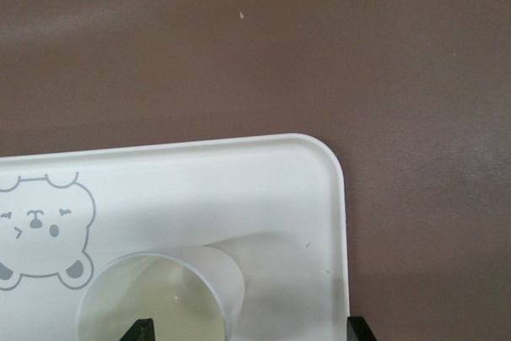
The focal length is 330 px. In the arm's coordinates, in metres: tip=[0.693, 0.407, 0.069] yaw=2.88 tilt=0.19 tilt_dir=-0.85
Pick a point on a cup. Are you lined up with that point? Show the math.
Cup: pixel (188, 289)
Going straight down, the gripper lands at: (270, 288)
Offset right in the image ~ -0.061 m
Offset up in the image ~ -0.002 m
Image right, in the arm's axes = (cos(yaw), sin(yaw)) = (cos(2.88), sin(2.88)) = (-0.966, 0.259)
Image up, in the arm's axes = (-sin(yaw), cos(yaw)) = (-0.259, -0.966)
Move = offset right * image right + offset up * image up = -0.061 * (-0.966, 0.259) + (-0.002) * (-0.259, -0.966) = (0.059, -0.014) m
Target = tip + move = (0.693, 0.407) + (0.059, -0.014) = (0.752, 0.393) m
Distance to move = sqrt(0.059**2 + (-0.014)**2) = 0.061 m
Lined up (within 0.02 m)? 0.061 >= 0.02, so no
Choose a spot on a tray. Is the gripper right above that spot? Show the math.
Tray: pixel (261, 198)
Going straight down, the gripper lands at: (270, 288)
Offset right in the image ~ -0.005 m
Offset up in the image ~ 0.063 m
Image right, in the arm's axes = (cos(yaw), sin(yaw)) = (cos(2.88), sin(2.88)) = (-0.966, 0.259)
Image up, in the arm's axes = (-sin(yaw), cos(yaw)) = (-0.259, -0.966)
Move = offset right * image right + offset up * image up = -0.005 * (-0.966, 0.259) + 0.063 * (-0.259, -0.966) = (-0.011, -0.062) m
Target = tip + move = (0.693, 0.407) + (-0.011, -0.062) = (0.682, 0.345) m
Distance to move = sqrt((-0.011)**2 + (-0.062)**2) = 0.063 m
Lined up (within 0.02 m)? 0.063 >= 0.02, so no
